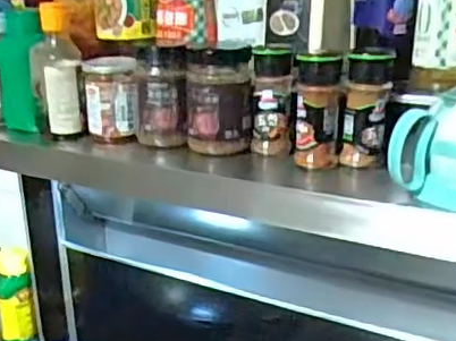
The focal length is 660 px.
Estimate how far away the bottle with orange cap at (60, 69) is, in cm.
73.5
